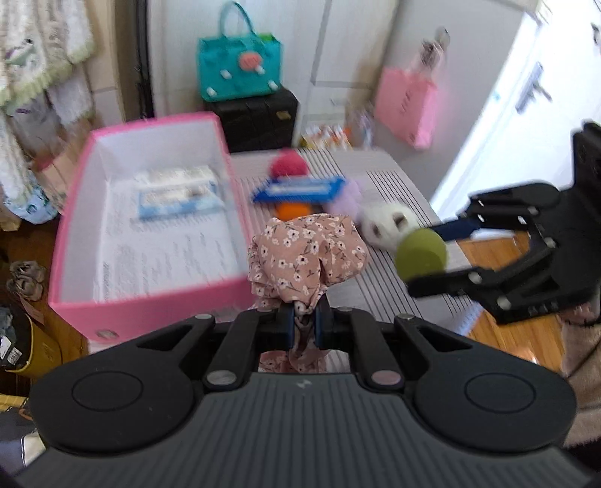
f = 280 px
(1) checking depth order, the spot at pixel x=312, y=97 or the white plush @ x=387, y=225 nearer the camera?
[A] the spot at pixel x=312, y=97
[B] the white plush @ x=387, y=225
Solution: B
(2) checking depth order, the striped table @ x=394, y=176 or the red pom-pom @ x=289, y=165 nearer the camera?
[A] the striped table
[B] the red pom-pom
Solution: B
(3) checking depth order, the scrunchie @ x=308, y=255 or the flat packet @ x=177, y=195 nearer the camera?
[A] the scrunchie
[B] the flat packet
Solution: A
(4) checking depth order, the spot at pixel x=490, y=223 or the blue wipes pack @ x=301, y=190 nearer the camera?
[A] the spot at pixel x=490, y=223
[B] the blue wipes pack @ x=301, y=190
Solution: A
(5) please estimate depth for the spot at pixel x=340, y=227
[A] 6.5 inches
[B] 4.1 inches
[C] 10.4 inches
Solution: A
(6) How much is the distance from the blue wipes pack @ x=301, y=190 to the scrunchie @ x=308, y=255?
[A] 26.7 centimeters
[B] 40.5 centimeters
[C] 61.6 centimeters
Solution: A
